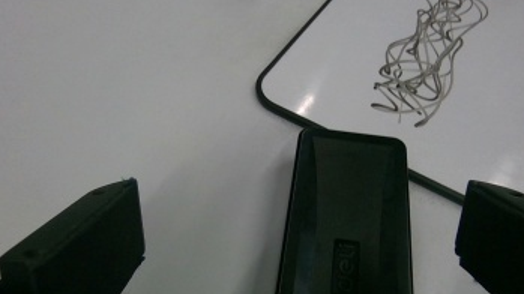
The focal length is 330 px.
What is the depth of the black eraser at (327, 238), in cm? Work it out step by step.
Physical span ≈ 4.9 cm
Edges: (284, 238), (409, 238)
Apparent span = 409 - 284 = 125 px
Depth = focal length × physical span / apparent span = 330 × 4.9 / 125 = 12.9 cm
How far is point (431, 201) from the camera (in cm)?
16.4
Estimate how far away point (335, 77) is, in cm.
20.4
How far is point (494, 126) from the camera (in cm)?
18.3
